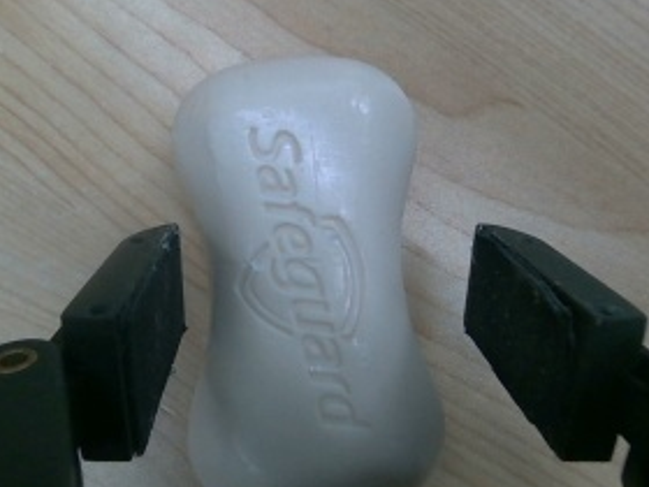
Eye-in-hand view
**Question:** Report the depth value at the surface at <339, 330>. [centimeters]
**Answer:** Estimated at 8.0 centimeters.

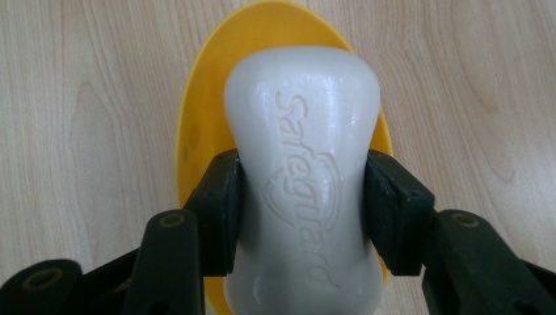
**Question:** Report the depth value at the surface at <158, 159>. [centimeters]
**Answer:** Estimated at 14.9 centimeters.

